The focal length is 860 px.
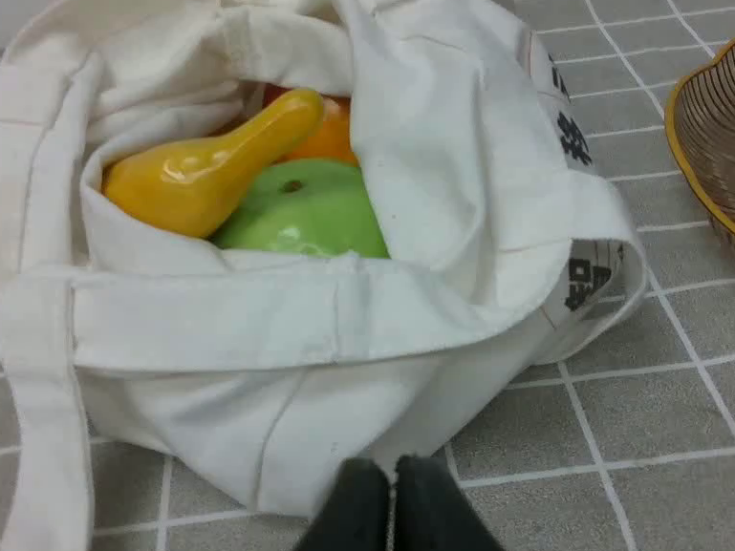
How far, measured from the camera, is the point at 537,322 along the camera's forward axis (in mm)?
244

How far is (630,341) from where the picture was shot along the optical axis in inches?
12.49

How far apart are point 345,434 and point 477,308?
0.05 m

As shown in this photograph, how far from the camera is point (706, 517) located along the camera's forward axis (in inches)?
10.19

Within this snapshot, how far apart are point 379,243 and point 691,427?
0.401 feet

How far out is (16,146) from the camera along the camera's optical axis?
27.7cm

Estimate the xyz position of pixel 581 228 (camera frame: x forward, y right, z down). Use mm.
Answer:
(250, 62, -14)

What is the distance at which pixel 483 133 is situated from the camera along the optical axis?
265mm

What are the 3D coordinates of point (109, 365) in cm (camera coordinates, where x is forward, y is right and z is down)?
(23.2, -6.9, 2.4)

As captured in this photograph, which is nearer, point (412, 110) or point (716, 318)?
point (412, 110)

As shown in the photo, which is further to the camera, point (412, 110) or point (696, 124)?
point (696, 124)

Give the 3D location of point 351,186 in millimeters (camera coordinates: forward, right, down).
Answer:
(277, -5, -28)

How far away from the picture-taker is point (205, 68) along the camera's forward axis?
12.89 inches

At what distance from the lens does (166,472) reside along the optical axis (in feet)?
0.92

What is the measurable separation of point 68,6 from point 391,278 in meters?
0.17

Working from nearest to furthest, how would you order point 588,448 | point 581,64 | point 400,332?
1. point 400,332
2. point 588,448
3. point 581,64

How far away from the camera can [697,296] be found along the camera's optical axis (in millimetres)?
335

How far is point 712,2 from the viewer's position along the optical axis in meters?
0.54

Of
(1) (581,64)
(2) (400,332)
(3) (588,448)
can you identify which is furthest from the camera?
(1) (581,64)

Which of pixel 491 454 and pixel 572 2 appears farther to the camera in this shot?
pixel 572 2

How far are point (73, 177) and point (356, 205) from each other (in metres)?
0.09

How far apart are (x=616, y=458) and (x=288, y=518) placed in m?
0.11

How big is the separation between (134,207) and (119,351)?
46mm
